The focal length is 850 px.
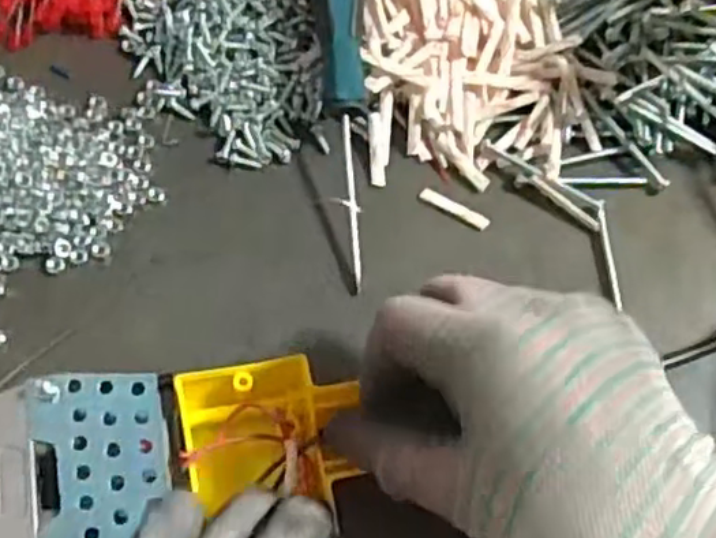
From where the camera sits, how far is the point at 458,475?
0.841ft

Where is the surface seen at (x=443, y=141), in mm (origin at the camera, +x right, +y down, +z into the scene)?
(37, -56, 374)

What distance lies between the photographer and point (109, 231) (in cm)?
35.0

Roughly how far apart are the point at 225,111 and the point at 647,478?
0.762 feet

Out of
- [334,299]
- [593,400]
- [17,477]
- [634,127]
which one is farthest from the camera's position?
[634,127]

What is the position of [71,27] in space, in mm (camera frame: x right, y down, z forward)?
(-132, -111, 390)

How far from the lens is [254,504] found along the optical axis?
27.7 centimetres

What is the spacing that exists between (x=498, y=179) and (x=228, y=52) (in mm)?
131

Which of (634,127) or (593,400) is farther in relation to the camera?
(634,127)

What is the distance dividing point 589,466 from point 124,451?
14.9 cm

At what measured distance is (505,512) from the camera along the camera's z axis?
0.247 m

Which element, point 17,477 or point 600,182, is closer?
point 17,477

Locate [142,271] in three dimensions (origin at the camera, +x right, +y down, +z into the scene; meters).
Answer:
(-0.089, 0.001, 0.348)

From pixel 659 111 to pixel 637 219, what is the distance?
0.051 meters

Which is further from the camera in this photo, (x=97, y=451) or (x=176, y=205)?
(x=176, y=205)

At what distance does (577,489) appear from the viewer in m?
0.234

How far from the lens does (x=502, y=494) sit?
0.805 feet

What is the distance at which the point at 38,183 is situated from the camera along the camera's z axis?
34.6cm

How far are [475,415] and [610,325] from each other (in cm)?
5.4

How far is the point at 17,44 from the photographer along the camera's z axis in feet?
1.268

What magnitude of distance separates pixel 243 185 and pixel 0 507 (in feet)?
0.532

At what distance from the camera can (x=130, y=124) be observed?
0.372 meters

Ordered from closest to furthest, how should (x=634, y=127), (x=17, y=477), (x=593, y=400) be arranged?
(x=593, y=400) → (x=17, y=477) → (x=634, y=127)
